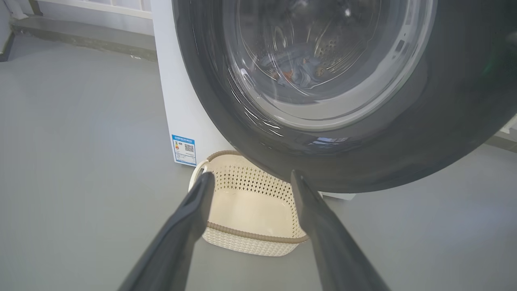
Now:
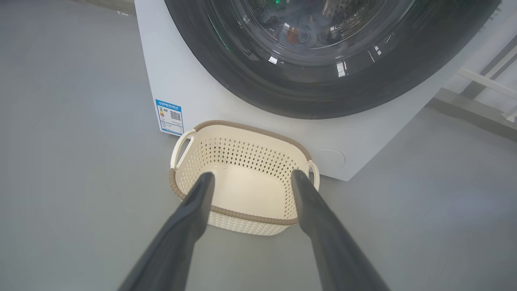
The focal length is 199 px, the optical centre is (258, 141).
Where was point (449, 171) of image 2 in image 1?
[449, 186]
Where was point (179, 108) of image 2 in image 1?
[193, 141]
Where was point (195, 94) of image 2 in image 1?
[207, 128]
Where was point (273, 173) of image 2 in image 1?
[279, 196]
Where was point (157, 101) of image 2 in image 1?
[173, 136]
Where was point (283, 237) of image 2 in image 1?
[290, 257]
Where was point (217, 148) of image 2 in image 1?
[227, 175]
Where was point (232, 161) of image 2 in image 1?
[241, 187]
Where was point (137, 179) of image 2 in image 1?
[156, 207]
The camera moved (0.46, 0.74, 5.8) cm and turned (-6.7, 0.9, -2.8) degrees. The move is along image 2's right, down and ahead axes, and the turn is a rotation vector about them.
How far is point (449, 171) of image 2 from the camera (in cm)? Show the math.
In image 1: (449, 186)
Lens distortion: too large to triangulate
Estimated depth ≈ 77.3 cm
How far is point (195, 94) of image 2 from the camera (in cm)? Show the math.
In image 1: (207, 128)
Lens distortion: small
Corrected for the turn = (207, 128) rotated by (6.7, -0.9, 2.8) degrees = (204, 102)
Parallax in x = 204 − 195 = 9 px, too small to triangulate
Estimated depth ≈ 44.3 cm
